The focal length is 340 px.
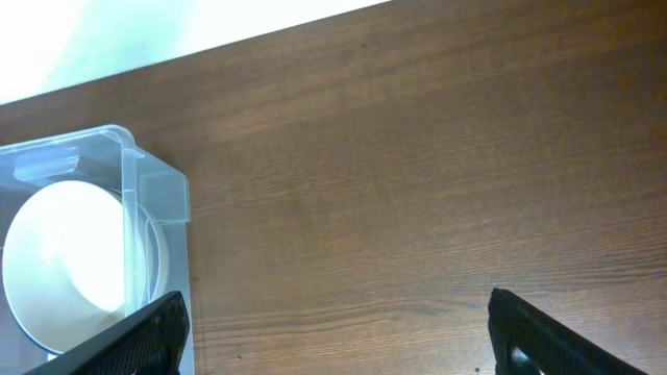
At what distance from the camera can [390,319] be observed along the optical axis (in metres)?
0.40

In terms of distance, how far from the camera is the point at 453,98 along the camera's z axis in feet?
1.44

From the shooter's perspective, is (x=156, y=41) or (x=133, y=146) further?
(x=156, y=41)

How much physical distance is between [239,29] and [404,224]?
356mm

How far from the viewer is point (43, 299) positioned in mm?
425

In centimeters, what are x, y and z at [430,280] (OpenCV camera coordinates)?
(12.0, 11.2, 40.2)

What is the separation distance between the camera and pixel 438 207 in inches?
16.37

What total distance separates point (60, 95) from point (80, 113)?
5.3cm

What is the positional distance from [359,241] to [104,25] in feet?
1.41

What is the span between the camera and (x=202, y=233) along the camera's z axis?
45.4cm

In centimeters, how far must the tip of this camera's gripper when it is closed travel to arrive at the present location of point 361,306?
33.4

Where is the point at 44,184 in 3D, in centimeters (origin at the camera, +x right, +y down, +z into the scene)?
(-36.7, -0.2, 42.9)

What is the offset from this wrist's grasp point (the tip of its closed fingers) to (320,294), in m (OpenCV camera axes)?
(-0.012, 0.099, 0.323)

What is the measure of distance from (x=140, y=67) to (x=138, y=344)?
0.56 meters

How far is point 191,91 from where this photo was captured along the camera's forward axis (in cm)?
49.9

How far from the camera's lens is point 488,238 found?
1.315ft

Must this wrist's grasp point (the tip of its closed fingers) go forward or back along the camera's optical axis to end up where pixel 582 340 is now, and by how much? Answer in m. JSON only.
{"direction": "back", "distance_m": 0.028}

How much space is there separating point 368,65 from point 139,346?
1.476 ft

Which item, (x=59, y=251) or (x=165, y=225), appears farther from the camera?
(x=59, y=251)

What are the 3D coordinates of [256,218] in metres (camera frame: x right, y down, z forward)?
(-0.097, 0.042, 0.448)

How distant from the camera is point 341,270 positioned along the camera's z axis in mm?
419

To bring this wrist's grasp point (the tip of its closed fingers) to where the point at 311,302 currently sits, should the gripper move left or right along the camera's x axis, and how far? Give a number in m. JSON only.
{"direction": "left", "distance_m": 0.024}

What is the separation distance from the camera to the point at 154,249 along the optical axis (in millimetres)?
385

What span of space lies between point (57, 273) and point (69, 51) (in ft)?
1.00

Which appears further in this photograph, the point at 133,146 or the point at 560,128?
the point at 560,128
